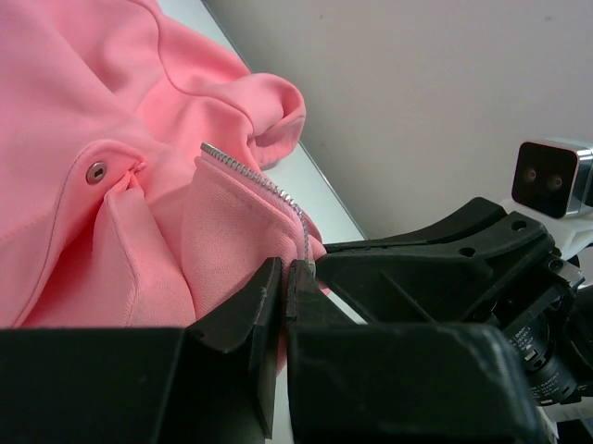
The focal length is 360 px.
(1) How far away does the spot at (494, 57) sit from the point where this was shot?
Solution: 22.2 in
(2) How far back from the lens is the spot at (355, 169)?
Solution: 29.1 in
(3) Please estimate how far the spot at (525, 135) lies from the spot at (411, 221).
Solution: 9.6 in
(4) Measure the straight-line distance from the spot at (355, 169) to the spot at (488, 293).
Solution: 22.7 in
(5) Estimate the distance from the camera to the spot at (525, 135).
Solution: 22.9 in
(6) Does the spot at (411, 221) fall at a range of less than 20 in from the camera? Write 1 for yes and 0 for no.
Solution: 0
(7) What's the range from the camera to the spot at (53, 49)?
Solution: 11.3 in
